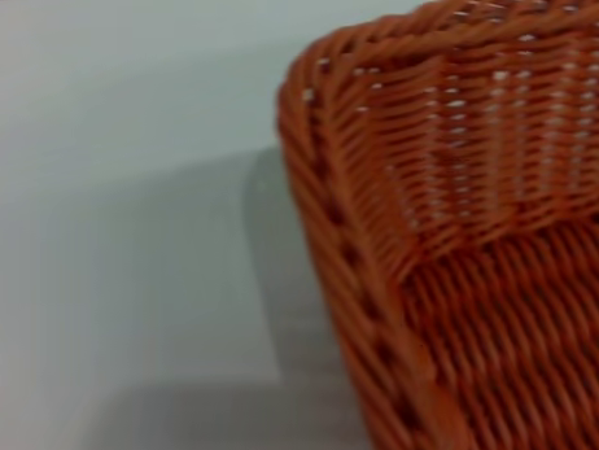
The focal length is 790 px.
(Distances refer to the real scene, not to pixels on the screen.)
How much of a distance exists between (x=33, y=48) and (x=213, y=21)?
0.293 ft

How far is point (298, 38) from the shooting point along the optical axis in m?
0.387

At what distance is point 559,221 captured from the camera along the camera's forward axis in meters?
0.320

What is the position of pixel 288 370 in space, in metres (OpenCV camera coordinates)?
(-0.004, 0.053, 0.288)

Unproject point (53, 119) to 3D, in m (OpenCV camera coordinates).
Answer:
(-0.111, -0.048, 0.351)

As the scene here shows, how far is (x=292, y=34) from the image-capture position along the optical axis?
389 mm

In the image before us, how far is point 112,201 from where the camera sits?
32.7cm

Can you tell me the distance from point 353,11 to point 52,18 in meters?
0.152

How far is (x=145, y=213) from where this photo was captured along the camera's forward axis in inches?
12.76

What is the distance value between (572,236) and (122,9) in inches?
9.39

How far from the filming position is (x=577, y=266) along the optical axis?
1.011 ft

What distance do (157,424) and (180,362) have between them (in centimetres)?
2.4

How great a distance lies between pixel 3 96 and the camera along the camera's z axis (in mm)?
358

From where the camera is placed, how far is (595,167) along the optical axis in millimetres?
312

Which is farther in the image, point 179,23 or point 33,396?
point 179,23

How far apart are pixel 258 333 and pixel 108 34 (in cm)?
18.0

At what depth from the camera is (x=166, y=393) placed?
0.917 ft

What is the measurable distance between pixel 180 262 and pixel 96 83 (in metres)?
0.109

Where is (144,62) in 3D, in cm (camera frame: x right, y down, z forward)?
(-7.4, -7.8, 37.4)
